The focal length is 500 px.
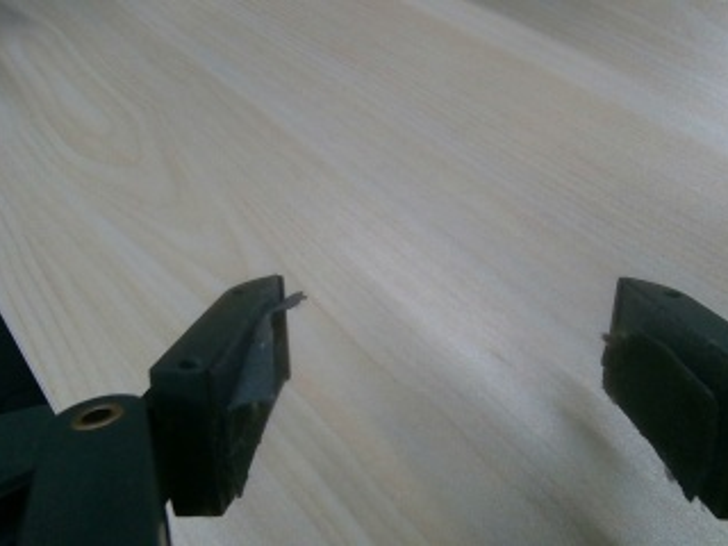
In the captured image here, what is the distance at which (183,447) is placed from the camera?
0.217ft

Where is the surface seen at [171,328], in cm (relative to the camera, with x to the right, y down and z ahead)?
(-5.8, 1.7, 15.5)

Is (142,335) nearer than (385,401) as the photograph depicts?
No

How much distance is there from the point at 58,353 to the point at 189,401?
4.63 inches

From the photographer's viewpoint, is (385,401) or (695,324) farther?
(385,401)

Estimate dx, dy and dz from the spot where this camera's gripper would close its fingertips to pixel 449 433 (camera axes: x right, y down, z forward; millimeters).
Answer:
(4, 34, 12)

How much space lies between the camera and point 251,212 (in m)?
0.171

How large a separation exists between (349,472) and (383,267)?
5.9 cm

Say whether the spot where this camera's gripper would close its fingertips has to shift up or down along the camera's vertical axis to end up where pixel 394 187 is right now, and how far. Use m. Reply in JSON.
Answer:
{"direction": "up", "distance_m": 0.035}

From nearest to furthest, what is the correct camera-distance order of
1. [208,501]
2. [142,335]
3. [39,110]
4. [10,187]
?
[208,501]
[142,335]
[10,187]
[39,110]

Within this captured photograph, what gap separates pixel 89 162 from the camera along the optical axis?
0.199 m

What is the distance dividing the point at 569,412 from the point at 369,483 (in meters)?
0.052

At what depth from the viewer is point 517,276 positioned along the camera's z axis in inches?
5.49

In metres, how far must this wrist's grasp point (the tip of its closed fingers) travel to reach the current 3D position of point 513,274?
0.039

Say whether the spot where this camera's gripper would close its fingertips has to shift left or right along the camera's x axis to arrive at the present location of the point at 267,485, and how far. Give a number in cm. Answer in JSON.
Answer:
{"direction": "left", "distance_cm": 4.2}

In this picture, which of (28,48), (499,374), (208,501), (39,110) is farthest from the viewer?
(28,48)

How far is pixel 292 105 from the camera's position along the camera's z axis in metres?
0.193

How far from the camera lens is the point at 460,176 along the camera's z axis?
0.161 m

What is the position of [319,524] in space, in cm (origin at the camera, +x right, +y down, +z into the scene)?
(-1.0, 6.0, 11.9)

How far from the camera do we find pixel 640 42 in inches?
6.84

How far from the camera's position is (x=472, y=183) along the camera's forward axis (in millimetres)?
158

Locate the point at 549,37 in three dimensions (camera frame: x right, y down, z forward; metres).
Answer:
(0.071, -0.090, 0.184)

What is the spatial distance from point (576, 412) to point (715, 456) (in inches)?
2.07

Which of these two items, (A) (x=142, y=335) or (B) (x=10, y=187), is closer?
(A) (x=142, y=335)

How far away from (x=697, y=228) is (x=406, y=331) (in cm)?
8.9

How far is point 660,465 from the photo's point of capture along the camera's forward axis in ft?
0.359

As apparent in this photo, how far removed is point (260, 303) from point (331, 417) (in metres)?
0.058
